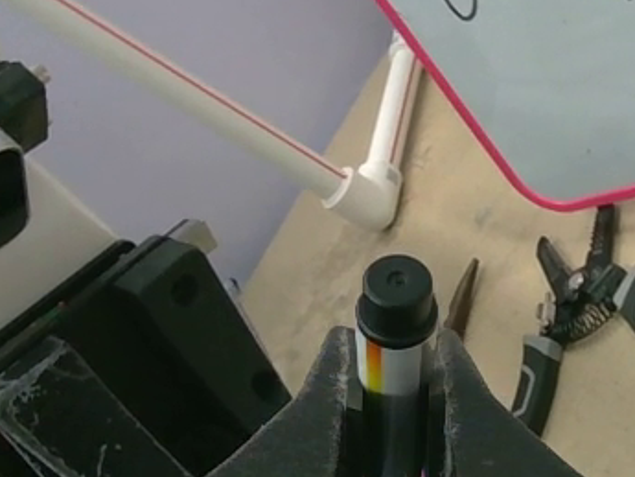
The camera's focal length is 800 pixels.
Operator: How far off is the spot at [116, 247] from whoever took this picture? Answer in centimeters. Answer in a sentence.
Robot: That's 22 cm.
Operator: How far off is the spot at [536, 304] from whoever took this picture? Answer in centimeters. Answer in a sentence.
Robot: That's 39 cm.
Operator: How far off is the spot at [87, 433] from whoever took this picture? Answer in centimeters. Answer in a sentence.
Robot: That's 19 cm.
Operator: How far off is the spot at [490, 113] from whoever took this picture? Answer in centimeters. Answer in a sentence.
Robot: That's 36 cm.
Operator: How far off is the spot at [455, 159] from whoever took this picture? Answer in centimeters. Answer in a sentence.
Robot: That's 54 cm.
